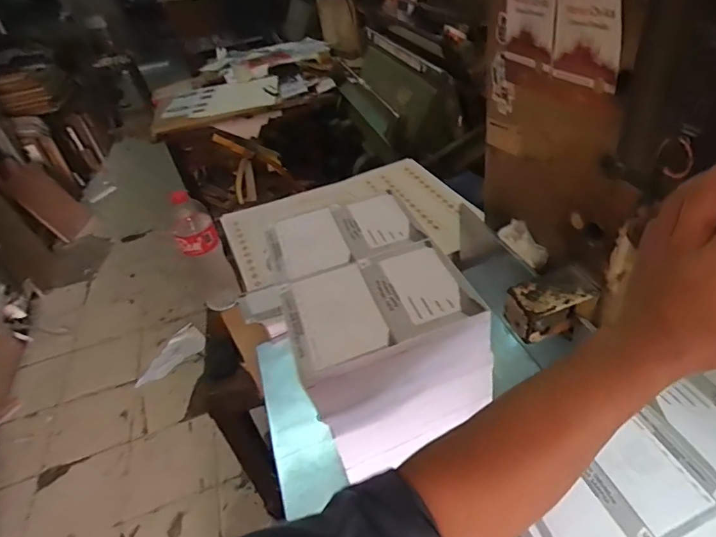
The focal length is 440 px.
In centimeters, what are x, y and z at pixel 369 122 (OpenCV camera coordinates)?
(5.2, -62.1, 184.5)

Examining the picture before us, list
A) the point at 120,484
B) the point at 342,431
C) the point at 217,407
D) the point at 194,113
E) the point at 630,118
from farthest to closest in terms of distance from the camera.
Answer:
the point at 194,113, the point at 120,484, the point at 217,407, the point at 342,431, the point at 630,118

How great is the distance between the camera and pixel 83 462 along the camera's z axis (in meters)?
1.75

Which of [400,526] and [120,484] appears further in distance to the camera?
[120,484]

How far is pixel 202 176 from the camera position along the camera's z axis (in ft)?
7.73

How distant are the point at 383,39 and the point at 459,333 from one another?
1.58m

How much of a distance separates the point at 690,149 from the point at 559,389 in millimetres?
211

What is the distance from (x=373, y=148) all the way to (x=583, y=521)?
60.69 inches

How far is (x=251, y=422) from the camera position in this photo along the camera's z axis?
1.00 metres

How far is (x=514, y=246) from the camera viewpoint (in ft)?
2.23

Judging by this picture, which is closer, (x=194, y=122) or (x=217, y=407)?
(x=217, y=407)

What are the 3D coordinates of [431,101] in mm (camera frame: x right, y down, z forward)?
(225, -512, 1314)

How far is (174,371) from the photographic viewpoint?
2.00 meters

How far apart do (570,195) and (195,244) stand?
0.76m

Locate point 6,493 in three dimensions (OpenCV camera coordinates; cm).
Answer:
(-127.7, 81.8, 175.8)

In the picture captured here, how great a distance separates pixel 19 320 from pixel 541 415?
270.6 centimetres

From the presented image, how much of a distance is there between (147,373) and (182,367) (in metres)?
0.17

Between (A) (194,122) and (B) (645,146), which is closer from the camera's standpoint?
(B) (645,146)

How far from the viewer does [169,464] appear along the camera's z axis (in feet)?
5.62

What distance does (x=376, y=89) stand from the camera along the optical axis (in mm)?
1522

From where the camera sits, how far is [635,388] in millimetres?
296

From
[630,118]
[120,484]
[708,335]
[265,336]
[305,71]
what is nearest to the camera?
[708,335]

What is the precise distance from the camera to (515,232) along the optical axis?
686mm
